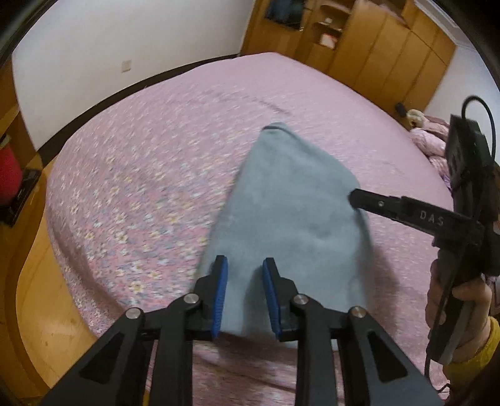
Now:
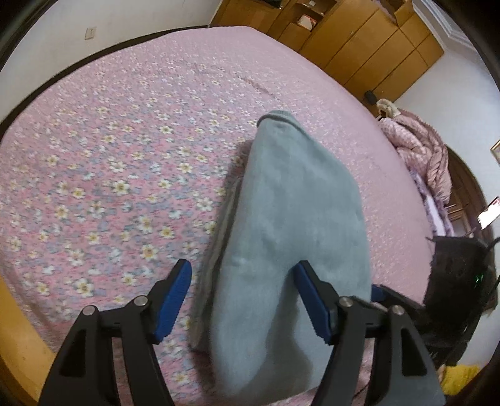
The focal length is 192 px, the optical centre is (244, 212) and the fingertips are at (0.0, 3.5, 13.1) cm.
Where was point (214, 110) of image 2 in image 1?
[232, 128]
